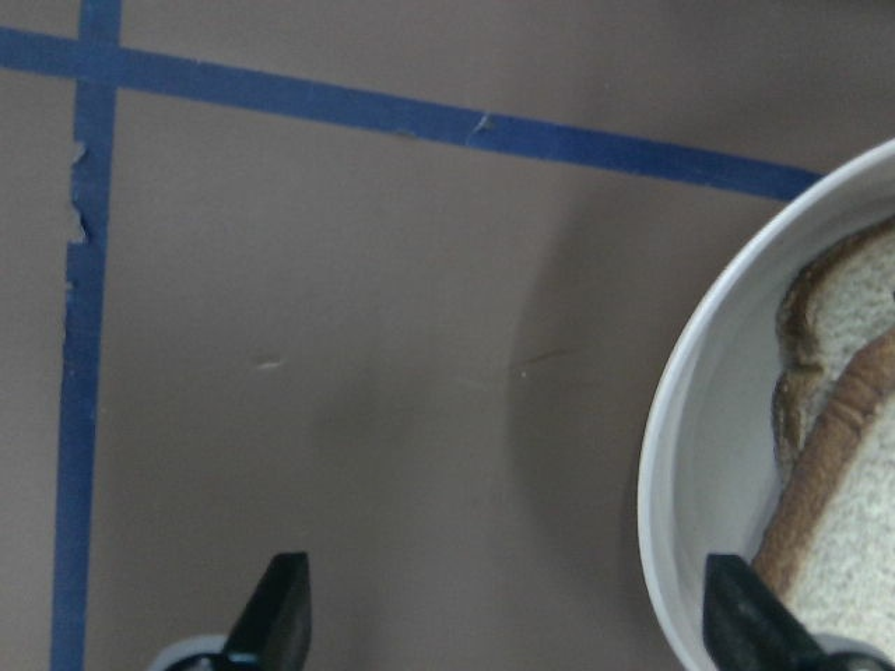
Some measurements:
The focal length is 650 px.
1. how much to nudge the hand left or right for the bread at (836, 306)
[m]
0.095 metres to the right
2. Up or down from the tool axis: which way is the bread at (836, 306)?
up
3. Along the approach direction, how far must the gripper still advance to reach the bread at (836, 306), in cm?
2.8 centimetres
